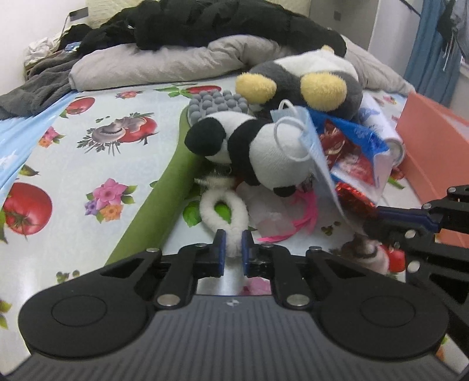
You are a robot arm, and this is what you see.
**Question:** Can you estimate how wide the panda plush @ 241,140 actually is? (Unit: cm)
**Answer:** 5.2

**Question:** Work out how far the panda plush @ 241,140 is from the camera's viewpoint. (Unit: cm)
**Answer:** 18.2

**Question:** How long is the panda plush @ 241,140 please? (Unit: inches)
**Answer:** 4.0

